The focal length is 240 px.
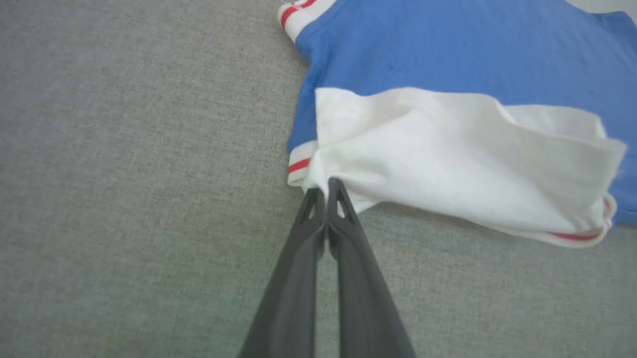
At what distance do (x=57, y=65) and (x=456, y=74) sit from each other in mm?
250

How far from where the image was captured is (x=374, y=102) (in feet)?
0.446

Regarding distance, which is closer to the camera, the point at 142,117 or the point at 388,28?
the point at 142,117

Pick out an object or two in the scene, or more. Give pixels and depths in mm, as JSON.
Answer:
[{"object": "white sleeve", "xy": [448, 149], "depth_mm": 129}, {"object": "table", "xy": [125, 198], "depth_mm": 111}]

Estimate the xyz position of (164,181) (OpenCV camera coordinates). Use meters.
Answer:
(-0.074, 0.006, 0.117)

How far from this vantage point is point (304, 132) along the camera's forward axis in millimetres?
130

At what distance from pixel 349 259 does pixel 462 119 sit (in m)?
0.112

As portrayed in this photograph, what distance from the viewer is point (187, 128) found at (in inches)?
4.97

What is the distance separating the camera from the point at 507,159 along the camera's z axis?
0.130m

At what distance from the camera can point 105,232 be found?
106 millimetres

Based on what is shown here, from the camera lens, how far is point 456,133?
5.27 inches

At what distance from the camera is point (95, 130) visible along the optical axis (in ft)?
0.385

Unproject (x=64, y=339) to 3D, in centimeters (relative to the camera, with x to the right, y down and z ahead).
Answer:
(-10.6, 7.2, 9.3)

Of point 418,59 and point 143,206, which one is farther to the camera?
point 418,59

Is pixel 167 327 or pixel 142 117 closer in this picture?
pixel 167 327

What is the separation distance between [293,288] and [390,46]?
16.5 centimetres

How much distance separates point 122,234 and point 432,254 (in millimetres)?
156

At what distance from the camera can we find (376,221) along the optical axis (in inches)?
5.24
